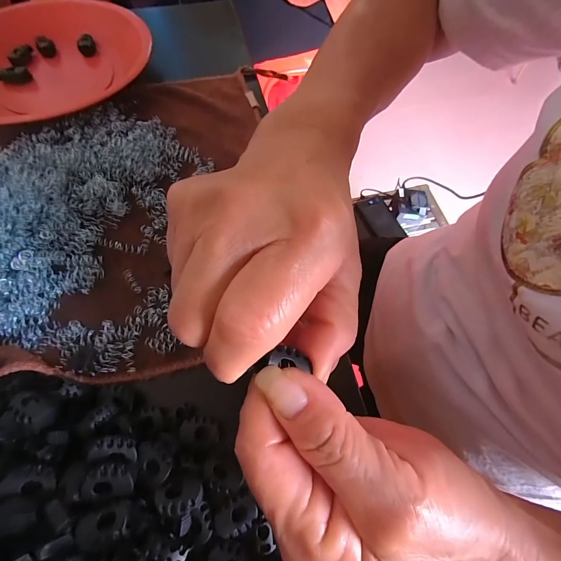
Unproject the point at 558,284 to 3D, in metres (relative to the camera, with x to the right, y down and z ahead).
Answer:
(0.157, 0.002, 0.169)

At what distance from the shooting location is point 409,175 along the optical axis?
79.9 cm

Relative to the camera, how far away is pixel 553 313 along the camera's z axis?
0.168 meters

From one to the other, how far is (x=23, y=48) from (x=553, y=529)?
0.547 metres

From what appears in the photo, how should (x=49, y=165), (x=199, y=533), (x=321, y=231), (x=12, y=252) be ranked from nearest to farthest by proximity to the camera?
(x=321, y=231) < (x=199, y=533) < (x=12, y=252) < (x=49, y=165)

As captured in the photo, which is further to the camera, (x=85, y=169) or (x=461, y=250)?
(x=461, y=250)

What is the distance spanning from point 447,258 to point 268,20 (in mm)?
756

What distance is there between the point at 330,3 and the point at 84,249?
82.3 cm

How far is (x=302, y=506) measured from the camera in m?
0.101

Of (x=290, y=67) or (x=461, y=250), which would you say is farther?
(x=290, y=67)

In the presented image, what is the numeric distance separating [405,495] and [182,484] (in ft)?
0.351

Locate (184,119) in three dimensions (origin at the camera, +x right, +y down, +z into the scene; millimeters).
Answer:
(-88, -147, 272)

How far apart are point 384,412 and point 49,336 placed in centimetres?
29.0

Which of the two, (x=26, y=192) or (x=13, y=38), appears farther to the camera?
(x=13, y=38)

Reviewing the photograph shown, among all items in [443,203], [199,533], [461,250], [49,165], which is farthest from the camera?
[443,203]

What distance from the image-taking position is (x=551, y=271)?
0.562 ft

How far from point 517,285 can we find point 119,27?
424mm

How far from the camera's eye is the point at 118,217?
8.88 inches

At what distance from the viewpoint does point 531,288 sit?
178 mm

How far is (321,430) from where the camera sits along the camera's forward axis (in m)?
0.103

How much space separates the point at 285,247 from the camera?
96 millimetres

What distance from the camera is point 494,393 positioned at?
0.745 ft

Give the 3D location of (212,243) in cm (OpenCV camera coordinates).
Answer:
(-2.3, -1.3, 10.2)
